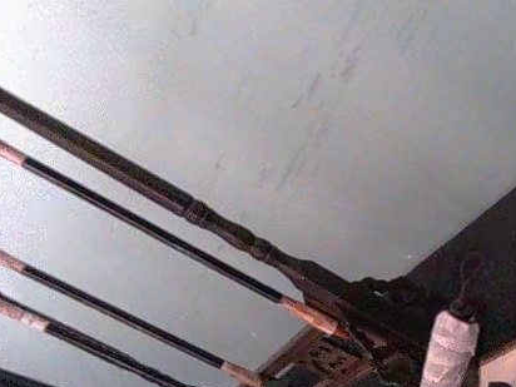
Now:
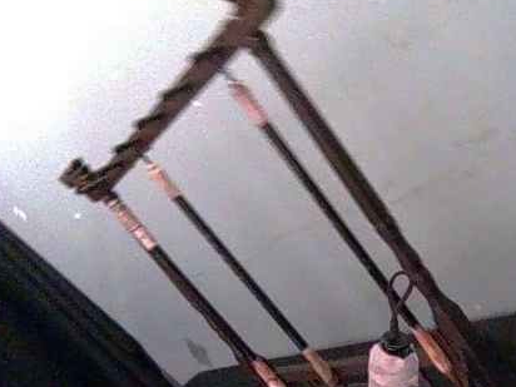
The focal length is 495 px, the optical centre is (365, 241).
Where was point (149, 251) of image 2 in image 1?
[45, 331]
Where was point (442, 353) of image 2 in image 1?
[323, 315]
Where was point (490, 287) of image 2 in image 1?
[406, 231]
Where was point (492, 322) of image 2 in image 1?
[425, 264]
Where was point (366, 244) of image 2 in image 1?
[279, 239]
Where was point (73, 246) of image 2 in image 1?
[48, 354]
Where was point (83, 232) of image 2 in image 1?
[48, 337]
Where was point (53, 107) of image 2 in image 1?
out of view
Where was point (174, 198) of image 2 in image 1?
[23, 270]
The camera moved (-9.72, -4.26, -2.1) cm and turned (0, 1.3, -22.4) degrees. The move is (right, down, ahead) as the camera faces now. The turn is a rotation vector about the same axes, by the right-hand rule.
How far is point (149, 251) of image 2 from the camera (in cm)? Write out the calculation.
In image 1: (45, 331)
Lens distortion: small
With the camera's turn undone = (45, 331) rotated by (0, -1.3, 22.4) degrees = (19, 199)
Disparity in x = 19 - 149 = -130 px
Pixels from centre = 19 - 365 = -346 px
Depth = (focal length × move right - pixels from centre × move ahead) / disparity = (495 × (-9.72) - (-346) × (-2.1)) / (-130) = (-4811.4 - 726.6) / (-130) = -5538 / (-130) = 42.6 cm
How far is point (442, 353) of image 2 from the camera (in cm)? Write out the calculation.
In image 1: (323, 315)
Lens distortion: small
With the camera's turn undone = (323, 315) rotated by (0, -1.3, 22.4) degrees = (287, 291)
Disparity in x = 287 - 442 = -155 px
Pixels from centre = 287 - 365 = -78 px
Depth = (focal length × move right - pixels from centre × move ahead) / disparity = (495 × (-9.72) - (-78) × (-2.1)) / (-155) = (-4811.4 - 163.8) / (-155) = -4975.2 / (-155) = 32.1 cm
